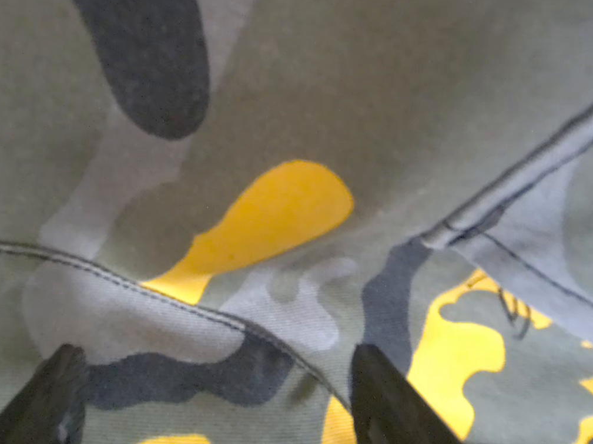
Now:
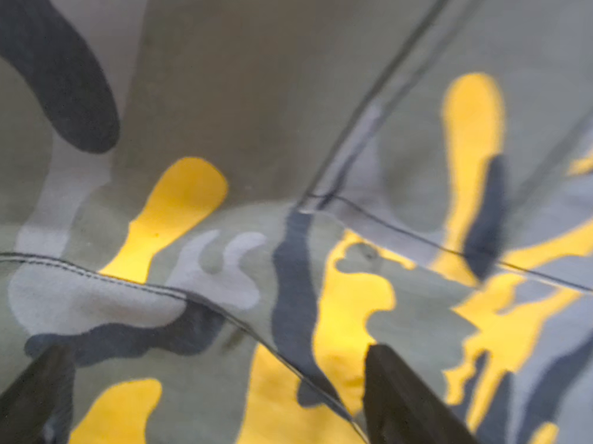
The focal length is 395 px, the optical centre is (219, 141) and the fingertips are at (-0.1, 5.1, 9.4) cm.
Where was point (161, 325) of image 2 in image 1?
[211, 362]
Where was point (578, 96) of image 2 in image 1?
out of view
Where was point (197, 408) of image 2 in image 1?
out of view
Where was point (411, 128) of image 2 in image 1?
out of view
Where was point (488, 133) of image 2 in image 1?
out of view
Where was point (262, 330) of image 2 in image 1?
[337, 381]
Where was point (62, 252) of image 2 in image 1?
[95, 254]
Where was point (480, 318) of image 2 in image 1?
out of view
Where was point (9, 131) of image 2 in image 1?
[45, 90]
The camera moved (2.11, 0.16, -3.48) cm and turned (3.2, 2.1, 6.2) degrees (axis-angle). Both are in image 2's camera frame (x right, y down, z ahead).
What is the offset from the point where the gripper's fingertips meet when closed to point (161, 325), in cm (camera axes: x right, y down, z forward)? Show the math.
Same point in image 1: (211, 362)
Lens distortion: small
With the camera's turn undone = (211, 362) rotated by (-3.2, -2.1, -6.2) degrees = (222, 392)
Parallax in y = 392 - 325 = 67 px
Pixels from centre = 392 - 141 = 251 px
Depth = (focal length · move down - pixels from centre · move ahead) / parallax = (395 · 0.16 - 251 · (-3.48)) / 67 = (63.2 - (-873.48)) / 67 = 936.68 / 67 = 14.0 cm
Right of the camera ≈ -2.1 cm
Down from the camera ≈ 6.1 cm
Offset = (right, down, depth) - fingertips = (-2.1, 6.1, 14.0) - (-0.1, 5.1, 9.4) = (-2.0, 1.0, 4.6) cm
Between the fingers? no
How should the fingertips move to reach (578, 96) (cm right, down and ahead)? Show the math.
Same point in image 1: out of view, so can't triangulate
Depth by eye ≈ 9.9 cm
Right of the camera = (x - centre x) · depth / focal length = (578 - 219) · 9.9 / 395 = 9.0 cm
Down from the camera = (y - centre y) · depth / focal length = (96 - 141) · 9.9 / 395 = -1.1 cm
Offset = (right, down, depth) - fingertips = (9.0, -1.1, 9.9) - (-0.1, 5.1, 9.4) = (9.1, -6.2, 0.5) cm
Between the fingers? no
